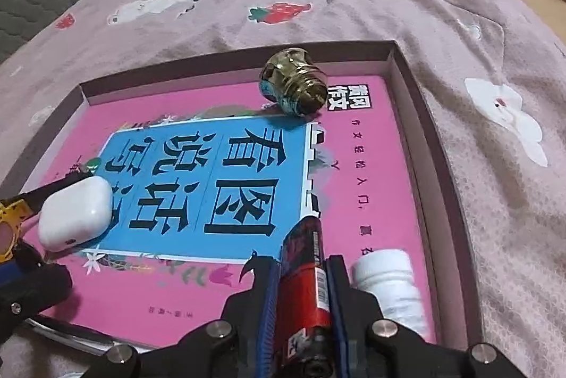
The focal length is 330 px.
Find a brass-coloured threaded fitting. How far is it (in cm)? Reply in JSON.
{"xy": [293, 84], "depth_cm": 20.0}
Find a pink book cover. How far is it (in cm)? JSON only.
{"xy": [359, 150], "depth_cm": 19.6}
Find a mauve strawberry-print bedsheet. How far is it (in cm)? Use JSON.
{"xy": [518, 107], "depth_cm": 22.4}
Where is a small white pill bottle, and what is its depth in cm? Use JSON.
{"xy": [388, 283], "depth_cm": 11.3}
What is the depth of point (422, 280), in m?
0.135
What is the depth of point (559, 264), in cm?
13.5
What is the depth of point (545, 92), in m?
0.219
